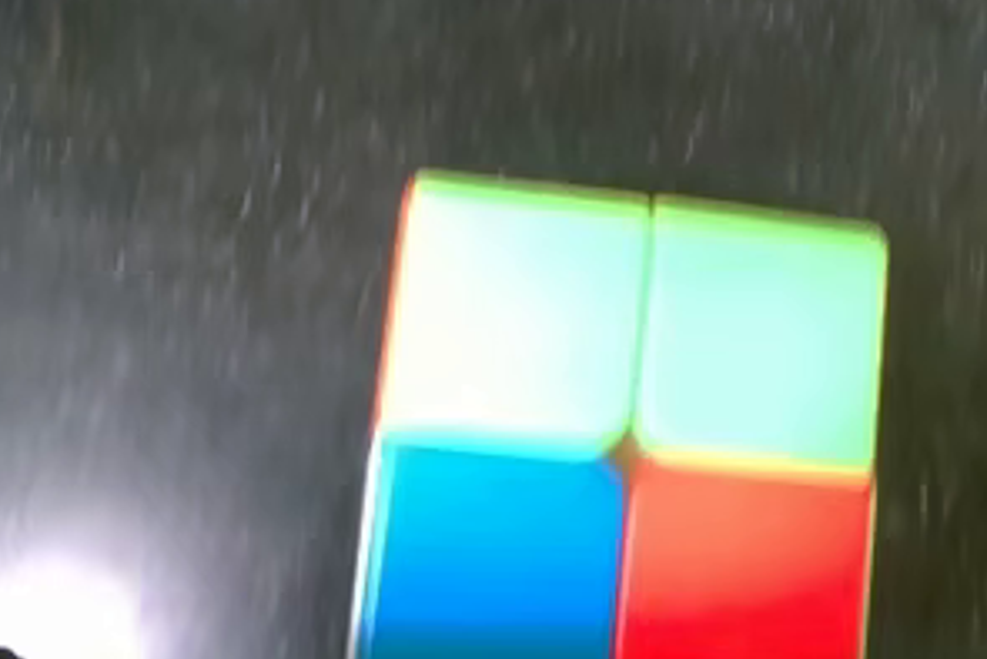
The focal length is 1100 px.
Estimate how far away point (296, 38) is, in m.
0.164
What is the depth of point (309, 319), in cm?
15.9
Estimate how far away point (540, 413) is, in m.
0.108
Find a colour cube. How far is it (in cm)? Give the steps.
Location: (617, 526)
Edges: (375, 435), (871, 485)
Span in the image = sqrt((871 - 375)^2 + (485 - 435)^2) = 499 px
Actual span ≈ 5.0 cm
Depth = focal length * actual span / span in the image = 1100 * 5.0 / 499 = 11.0 cm
